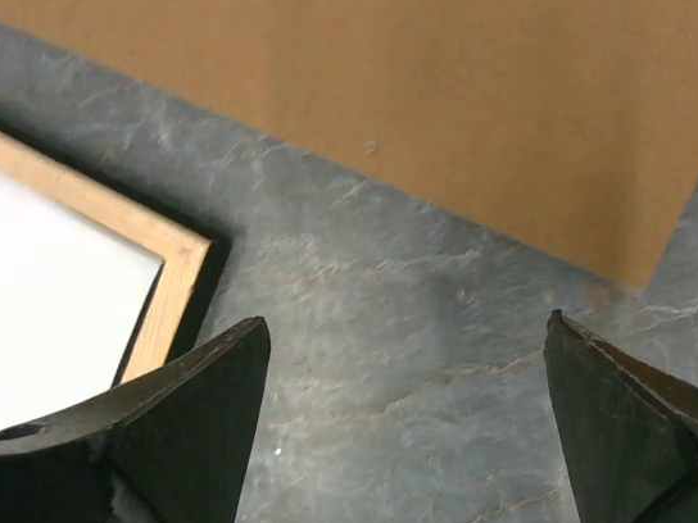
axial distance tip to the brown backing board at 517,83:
0.10 m
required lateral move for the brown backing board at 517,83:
right
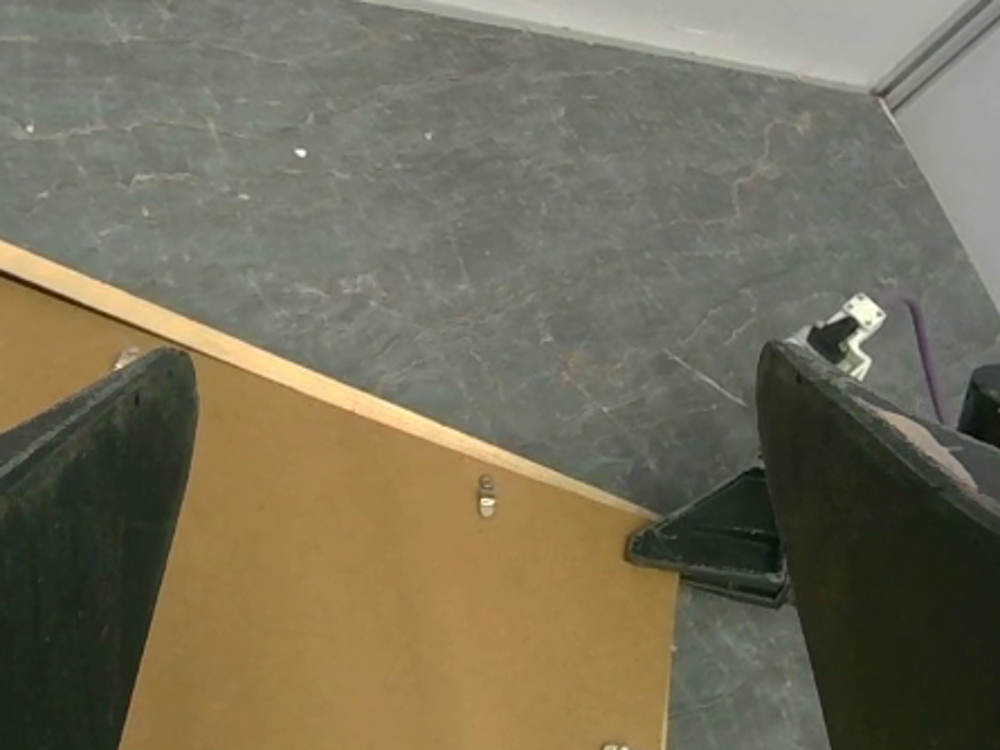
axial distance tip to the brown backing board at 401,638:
0.07 m
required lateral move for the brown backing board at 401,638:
left
